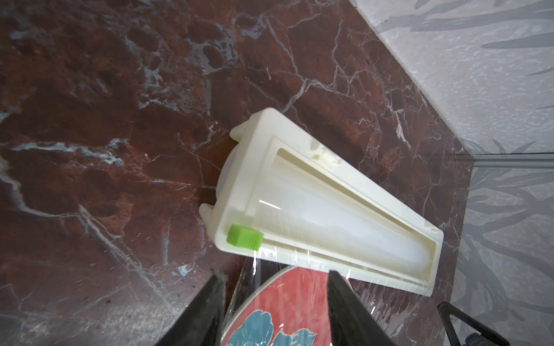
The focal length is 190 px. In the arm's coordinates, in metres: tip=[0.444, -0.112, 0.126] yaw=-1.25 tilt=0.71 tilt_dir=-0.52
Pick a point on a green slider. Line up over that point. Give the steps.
Green slider: pixel (243, 237)
Where the gripper would land: (247, 255)
Error right in the image: about -0.005 m
Error up in the image: about 0.014 m
Image right, in the arm's axes = (cos(yaw), sin(yaw)) = (cos(-1.25), sin(-1.25)) = (0.315, -0.949)
Image up, in the arm's axes = (-sin(yaw), cos(yaw)) = (0.949, 0.315)
Move = error right * image right + error up * image up = -0.005 * (0.315, -0.949) + 0.014 * (0.949, 0.315) = (0.012, 0.009) m
New position = tip + move = (0.444, -0.112) + (0.012, 0.009) = (0.456, -0.103) m
Distance to move = sqrt(0.012^2 + 0.009^2) = 0.015 m
Already lined up (within 0.02 m)? 0.015 < 0.02, so yes
